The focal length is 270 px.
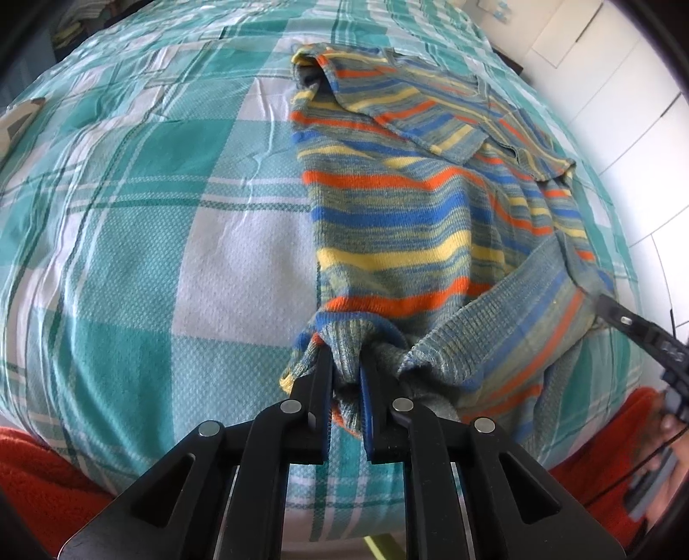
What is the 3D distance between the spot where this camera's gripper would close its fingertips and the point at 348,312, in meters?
0.029

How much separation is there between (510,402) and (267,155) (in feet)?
0.757

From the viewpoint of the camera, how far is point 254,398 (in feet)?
0.369

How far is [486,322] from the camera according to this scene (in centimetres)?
11.7

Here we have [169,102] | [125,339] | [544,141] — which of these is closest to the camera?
[125,339]

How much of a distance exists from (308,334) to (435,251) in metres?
0.086

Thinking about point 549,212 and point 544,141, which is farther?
point 544,141

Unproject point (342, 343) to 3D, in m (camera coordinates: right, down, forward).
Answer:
(0.001, 0.023, 0.105)

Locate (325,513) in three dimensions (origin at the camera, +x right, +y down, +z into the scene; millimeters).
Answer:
(-9, 133, 112)

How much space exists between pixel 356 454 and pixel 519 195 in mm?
249

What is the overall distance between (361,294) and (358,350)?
0.090 feet

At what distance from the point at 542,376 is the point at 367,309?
141 mm

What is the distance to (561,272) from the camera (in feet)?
0.488

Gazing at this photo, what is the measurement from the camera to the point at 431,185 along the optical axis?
0.537ft

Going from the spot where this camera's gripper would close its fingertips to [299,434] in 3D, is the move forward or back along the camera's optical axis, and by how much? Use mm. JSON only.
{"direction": "back", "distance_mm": 62}

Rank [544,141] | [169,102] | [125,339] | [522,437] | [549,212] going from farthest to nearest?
[544,141] > [549,212] > [169,102] > [522,437] > [125,339]

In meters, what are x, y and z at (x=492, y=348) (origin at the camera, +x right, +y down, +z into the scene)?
(0.076, 0.031, 0.115)

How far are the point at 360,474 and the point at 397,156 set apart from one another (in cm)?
21.2

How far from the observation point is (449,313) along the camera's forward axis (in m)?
0.129

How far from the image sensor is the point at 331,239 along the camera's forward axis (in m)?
0.133

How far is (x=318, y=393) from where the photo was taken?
82 millimetres

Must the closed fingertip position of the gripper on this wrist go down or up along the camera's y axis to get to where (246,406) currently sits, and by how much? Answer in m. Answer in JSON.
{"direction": "down", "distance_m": 0.022}

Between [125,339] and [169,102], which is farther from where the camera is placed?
[169,102]

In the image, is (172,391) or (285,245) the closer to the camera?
(172,391)

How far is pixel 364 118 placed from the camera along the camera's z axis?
0.193 metres

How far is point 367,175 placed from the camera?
0.157 meters

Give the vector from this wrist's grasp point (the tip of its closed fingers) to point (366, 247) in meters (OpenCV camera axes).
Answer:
(0.013, -0.055, 0.009)
